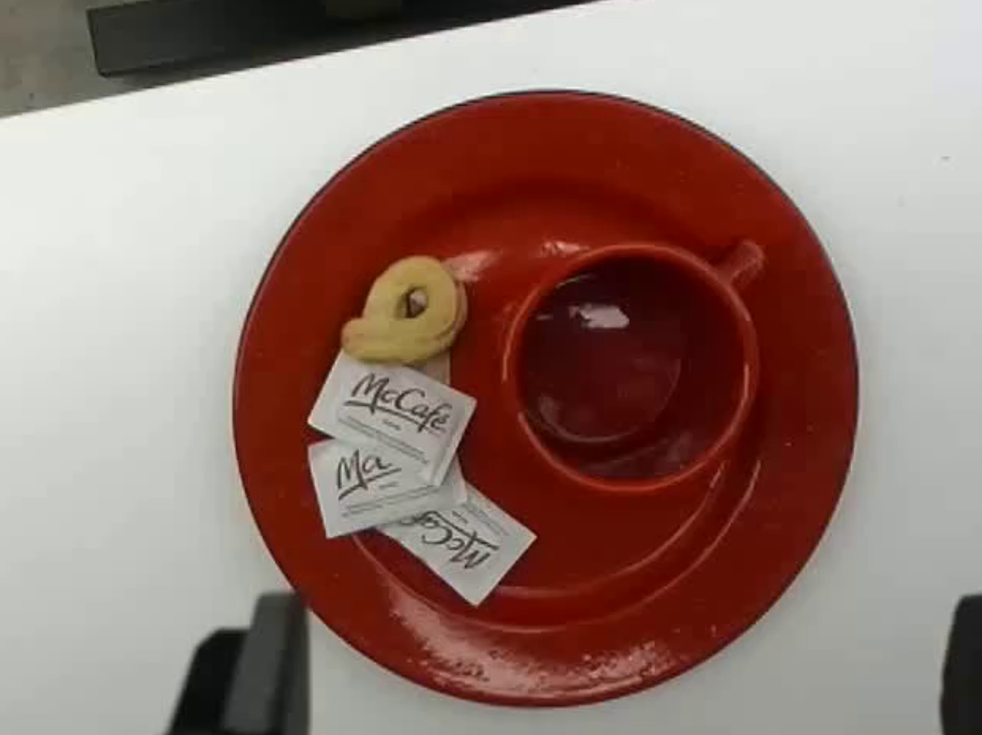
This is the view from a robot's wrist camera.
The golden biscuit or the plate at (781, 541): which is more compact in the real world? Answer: the golden biscuit
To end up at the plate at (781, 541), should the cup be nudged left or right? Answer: right
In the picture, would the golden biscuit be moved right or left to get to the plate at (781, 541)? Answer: right
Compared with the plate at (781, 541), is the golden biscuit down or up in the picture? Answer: up
